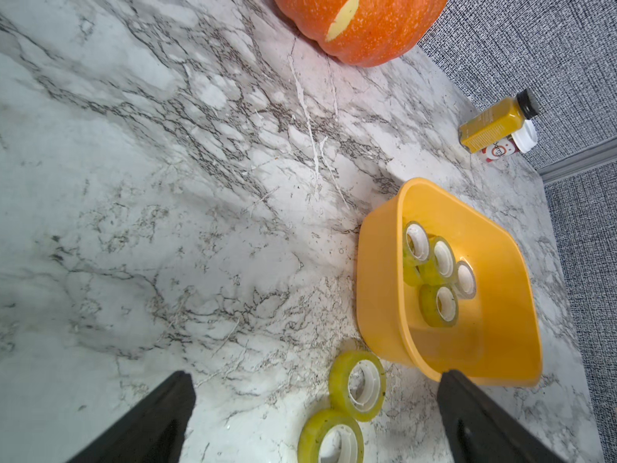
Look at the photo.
Q1. I want to know how far pixel x=18, y=125 is from the camera. A rough figure will do.
A1. about 14 centimeters

Q2. How long would a straight line from pixel x=166, y=239 to pixel x=580, y=447 be? A rough figure will do.
A2. about 68 centimeters

Q3. How far from the camera would you say pixel x=520, y=75 is? A rough figure will do.
A3. about 51 centimeters

Q4. Report the depth value at pixel x=166, y=239. A rough figure will do.
A4. about 17 centimeters

Q5. camera to pixel x=412, y=419 distance pls
A rough figure will do.
A5. about 24 centimeters

Q6. Less than 30 centimeters between the lens and pixel x=580, y=447? (yes/no)
A6. no

Q7. What's the range from the camera to pixel x=272, y=35? A rough figure will do.
A7. about 27 centimeters

Q8. How far away from the viewer does pixel x=502, y=349 sit? A rough figure will do.
A8. about 30 centimeters

